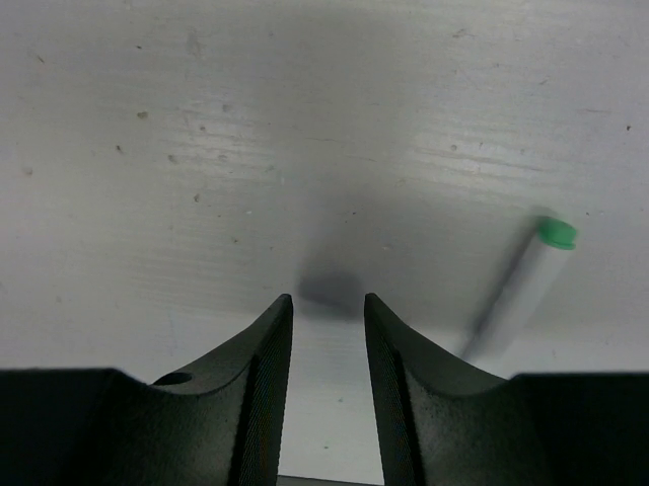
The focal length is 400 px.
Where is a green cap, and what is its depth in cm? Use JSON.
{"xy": [555, 232], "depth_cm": 14.1}
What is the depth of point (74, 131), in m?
0.133
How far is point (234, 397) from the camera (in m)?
0.064
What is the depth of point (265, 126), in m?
0.129
